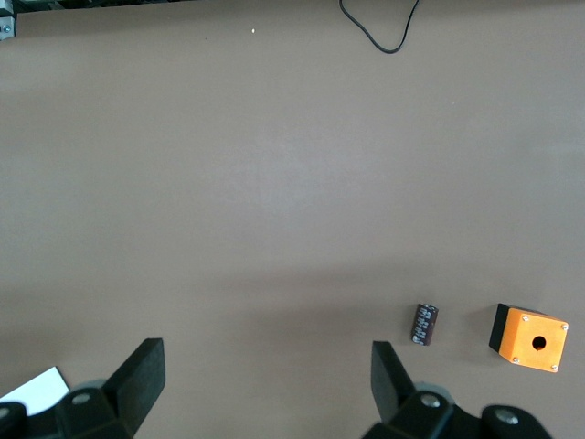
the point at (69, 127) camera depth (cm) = 60
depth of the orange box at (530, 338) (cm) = 52
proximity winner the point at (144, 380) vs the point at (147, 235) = point at (144, 380)
